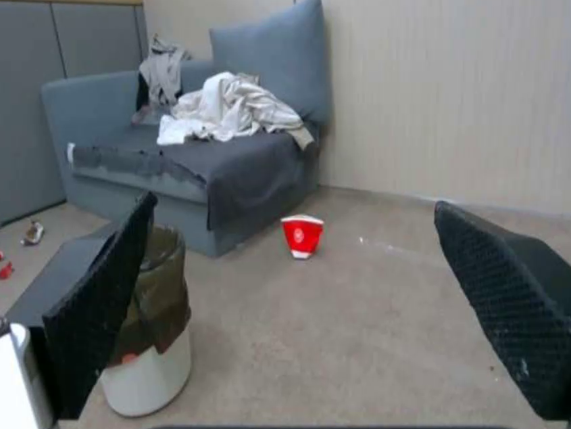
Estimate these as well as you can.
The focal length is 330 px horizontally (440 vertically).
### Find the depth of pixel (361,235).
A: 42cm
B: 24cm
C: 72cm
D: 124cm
D

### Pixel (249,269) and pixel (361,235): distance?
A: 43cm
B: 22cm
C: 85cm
A

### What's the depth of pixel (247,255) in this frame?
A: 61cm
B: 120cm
B

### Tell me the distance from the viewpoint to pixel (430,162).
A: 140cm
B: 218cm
A

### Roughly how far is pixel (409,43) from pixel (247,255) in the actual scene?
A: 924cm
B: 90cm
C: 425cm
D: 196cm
B

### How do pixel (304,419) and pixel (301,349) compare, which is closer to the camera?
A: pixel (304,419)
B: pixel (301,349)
A

